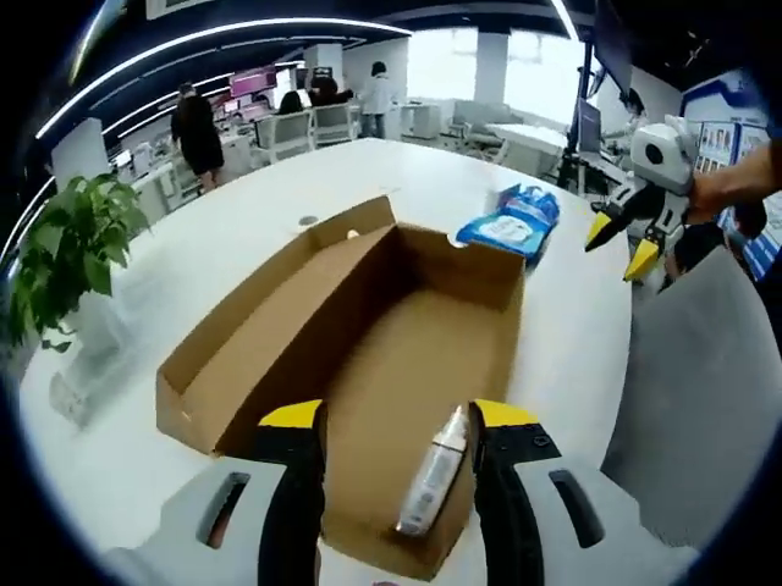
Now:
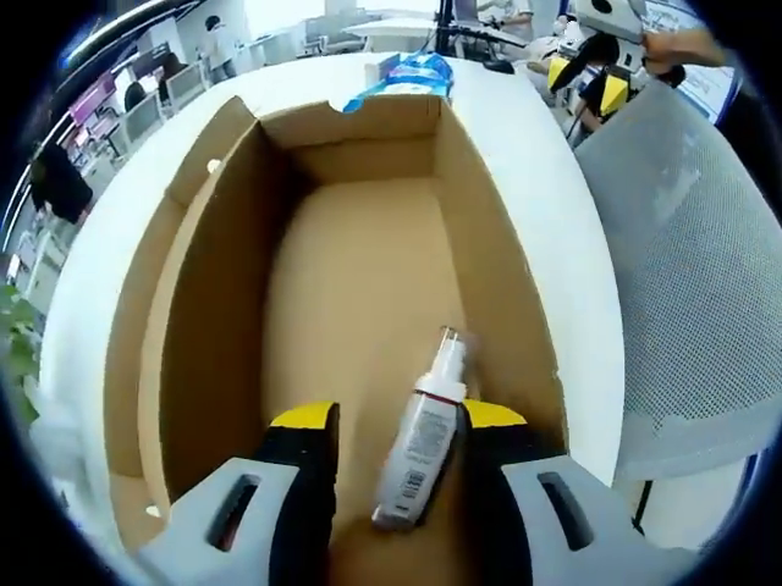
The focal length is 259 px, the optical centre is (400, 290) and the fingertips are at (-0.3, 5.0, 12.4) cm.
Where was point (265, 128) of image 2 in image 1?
[398, 232]
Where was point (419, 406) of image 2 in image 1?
[435, 453]
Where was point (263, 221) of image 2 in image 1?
[372, 295]
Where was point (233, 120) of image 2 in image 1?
[379, 212]
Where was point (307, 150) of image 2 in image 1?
[422, 258]
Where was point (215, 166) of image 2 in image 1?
[353, 236]
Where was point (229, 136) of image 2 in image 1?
[372, 222]
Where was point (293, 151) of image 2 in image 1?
[412, 254]
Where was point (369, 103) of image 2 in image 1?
[474, 246]
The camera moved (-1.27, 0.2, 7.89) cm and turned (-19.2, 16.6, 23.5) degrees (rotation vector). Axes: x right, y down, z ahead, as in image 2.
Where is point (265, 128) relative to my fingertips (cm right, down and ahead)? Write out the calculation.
Same point in image 1: (398, 232)
Lens distortion: too large to triangulate
Depth by eye: about 16.0 cm
Right of the camera: about -11.1 cm
Down from the camera: about -13.2 cm
From the fingertips = (right, down, depth) - fingertips = (-11.1, -13.2, 16.0) - (-0.3, 5.0, 12.4) = (-10.8, -18.2, 3.6) cm
If I closed now, would that point be between the fingertips? no
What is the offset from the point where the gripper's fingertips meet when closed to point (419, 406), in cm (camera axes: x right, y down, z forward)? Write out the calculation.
Same point in image 1: (435, 453)
Lens distortion: too large to triangulate
Depth by eye: about 12.3 cm
Right of the camera: about 0.9 cm
Down from the camera: about 6.0 cm
From the fingertips = (right, down, depth) - fingertips = (0.9, 6.0, 12.3) - (-0.3, 5.0, 12.4) = (1.2, 1.0, -0.1) cm
If I closed now, would that point be between the fingertips? yes
